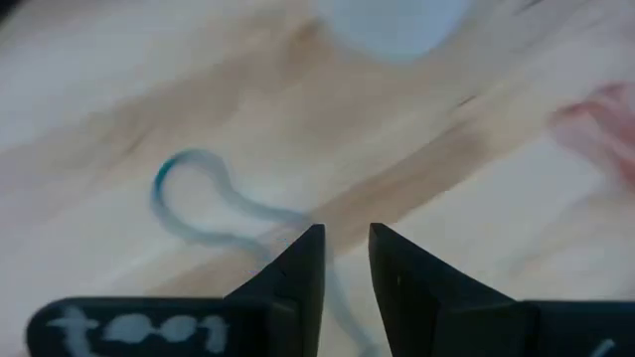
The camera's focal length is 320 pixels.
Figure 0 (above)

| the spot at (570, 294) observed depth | 16.4 centimetres |
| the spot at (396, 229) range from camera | 16.8 centimetres |
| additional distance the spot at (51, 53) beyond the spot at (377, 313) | 2.9 centimetres |
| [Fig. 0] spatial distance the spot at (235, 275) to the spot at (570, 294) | 17.3 centimetres |
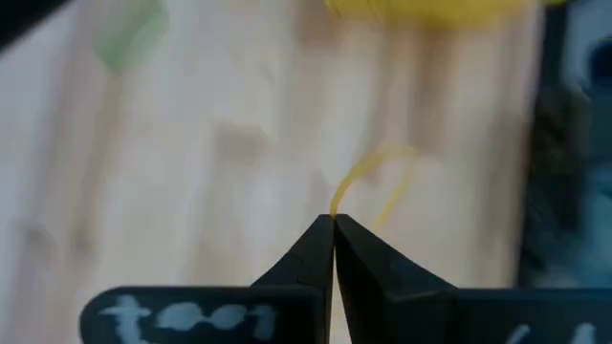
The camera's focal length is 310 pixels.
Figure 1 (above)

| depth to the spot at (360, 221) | 22.9 centimetres |
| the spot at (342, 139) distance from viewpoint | 23.5 centimetres |
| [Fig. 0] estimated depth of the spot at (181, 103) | 18.0 centimetres |
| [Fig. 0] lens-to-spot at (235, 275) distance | 15.5 centimetres |
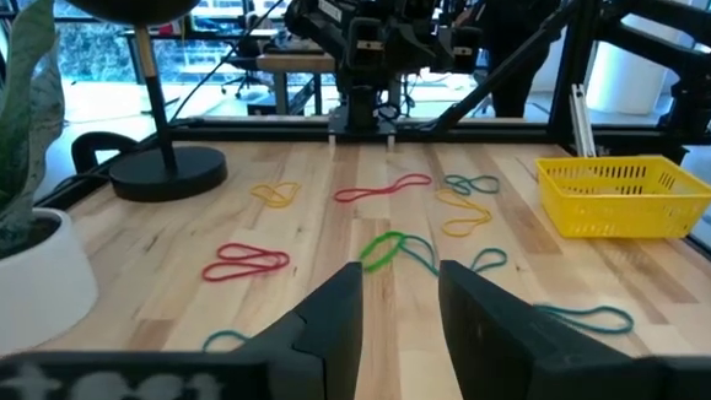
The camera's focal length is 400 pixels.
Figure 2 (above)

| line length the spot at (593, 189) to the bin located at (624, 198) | 10.9 centimetres |
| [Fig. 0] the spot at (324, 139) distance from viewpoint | 18.0 centimetres |
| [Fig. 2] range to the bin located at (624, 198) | 38.8 centimetres |
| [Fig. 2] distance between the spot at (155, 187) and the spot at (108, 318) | 22.8 centimetres |
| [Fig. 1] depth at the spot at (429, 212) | 22.3 centimetres |
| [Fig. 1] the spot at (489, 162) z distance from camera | 21.9 centimetres |
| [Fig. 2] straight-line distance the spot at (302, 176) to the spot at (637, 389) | 57.5 centimetres |
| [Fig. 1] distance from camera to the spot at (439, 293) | 4.2 centimetres |
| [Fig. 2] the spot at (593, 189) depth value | 49.2 centimetres |
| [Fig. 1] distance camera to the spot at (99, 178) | 26.2 centimetres |
